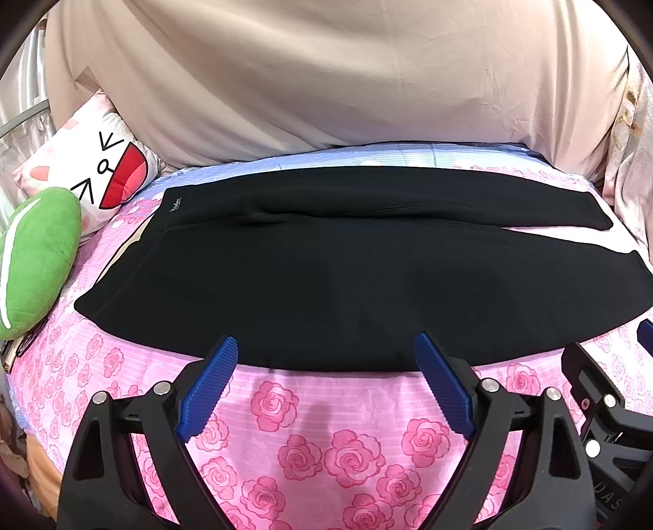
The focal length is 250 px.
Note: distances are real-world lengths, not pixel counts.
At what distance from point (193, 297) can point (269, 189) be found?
16.5 centimetres

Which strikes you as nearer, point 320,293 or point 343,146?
point 320,293

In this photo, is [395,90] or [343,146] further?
[343,146]

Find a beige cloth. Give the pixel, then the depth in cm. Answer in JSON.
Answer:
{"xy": [327, 82], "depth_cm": 33.9}

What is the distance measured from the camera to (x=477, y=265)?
0.215 meters

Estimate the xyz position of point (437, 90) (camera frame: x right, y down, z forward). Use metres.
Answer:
(0.196, -0.303, 0.324)

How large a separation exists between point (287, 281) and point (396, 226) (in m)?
0.132

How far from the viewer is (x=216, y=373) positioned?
88mm

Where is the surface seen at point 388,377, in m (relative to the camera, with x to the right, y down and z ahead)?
(0.046, 0.081, 0.163)

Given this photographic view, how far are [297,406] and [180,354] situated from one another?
11.9cm

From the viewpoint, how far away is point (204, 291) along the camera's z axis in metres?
0.235

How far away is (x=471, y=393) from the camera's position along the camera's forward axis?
0.064 m

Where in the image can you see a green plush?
(33, 245)

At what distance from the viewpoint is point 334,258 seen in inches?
9.63

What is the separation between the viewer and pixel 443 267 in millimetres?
219

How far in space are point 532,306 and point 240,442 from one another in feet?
0.881

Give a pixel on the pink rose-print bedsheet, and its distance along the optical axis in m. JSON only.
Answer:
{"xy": [318, 440], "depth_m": 0.135}

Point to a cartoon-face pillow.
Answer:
[98, 171]

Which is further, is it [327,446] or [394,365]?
[394,365]

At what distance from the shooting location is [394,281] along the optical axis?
0.710ft

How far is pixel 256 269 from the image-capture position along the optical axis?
24.8 cm
